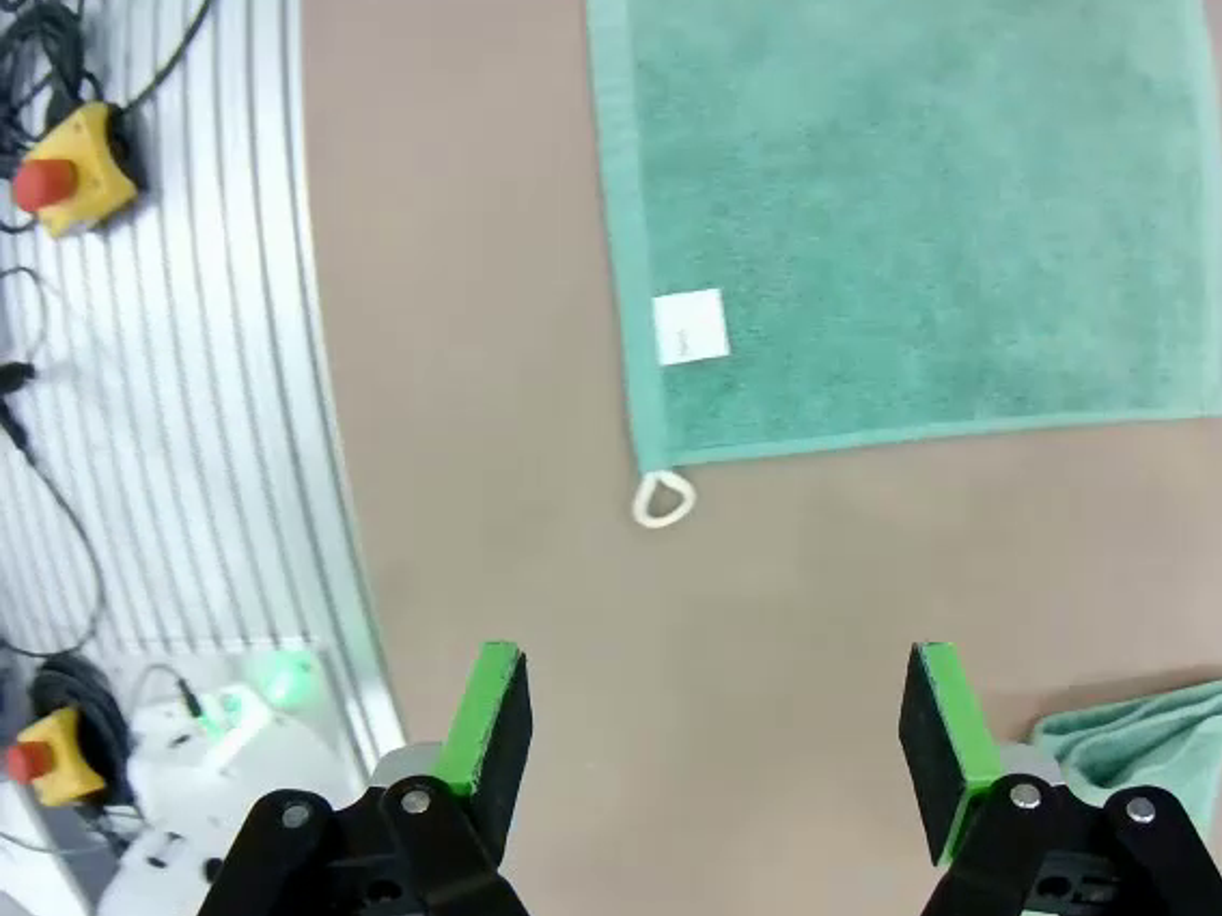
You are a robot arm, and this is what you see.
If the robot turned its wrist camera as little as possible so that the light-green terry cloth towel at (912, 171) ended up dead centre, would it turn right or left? right
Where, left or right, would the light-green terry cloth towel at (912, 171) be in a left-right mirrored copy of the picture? left
